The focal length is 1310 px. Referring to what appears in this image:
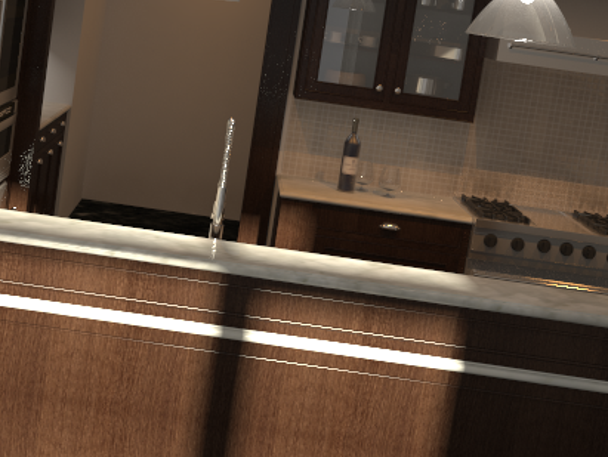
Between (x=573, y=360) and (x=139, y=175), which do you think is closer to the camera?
(x=573, y=360)

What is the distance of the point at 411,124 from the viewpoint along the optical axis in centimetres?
694

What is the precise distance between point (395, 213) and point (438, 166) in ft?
2.25

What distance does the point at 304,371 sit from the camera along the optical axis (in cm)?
373

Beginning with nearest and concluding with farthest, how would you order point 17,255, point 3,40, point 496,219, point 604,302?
point 17,255
point 604,302
point 3,40
point 496,219

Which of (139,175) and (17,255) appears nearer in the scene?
(17,255)

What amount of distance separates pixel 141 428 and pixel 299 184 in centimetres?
307

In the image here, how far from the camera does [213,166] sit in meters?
10.5

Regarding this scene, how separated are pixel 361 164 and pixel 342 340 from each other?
3.08m

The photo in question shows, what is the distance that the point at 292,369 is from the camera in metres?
3.72

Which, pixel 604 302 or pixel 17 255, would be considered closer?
pixel 17 255

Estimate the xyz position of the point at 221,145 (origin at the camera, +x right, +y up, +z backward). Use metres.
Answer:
(-0.67, 0.67, -10.46)

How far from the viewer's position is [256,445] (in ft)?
12.3

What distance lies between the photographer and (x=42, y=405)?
3708 mm

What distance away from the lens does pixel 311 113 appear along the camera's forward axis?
690 centimetres

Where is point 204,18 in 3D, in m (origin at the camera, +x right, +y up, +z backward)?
(-0.78, 1.67, -10.27)

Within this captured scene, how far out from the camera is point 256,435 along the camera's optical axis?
3.75 meters

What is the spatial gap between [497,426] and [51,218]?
1422 mm

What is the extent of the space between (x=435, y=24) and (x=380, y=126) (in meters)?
0.66

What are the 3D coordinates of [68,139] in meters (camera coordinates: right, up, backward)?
(-1.63, 0.61, -8.93)

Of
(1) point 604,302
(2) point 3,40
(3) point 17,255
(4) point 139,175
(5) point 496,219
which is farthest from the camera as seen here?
(4) point 139,175

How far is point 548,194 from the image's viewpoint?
7.04 m

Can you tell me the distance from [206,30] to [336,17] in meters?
3.90
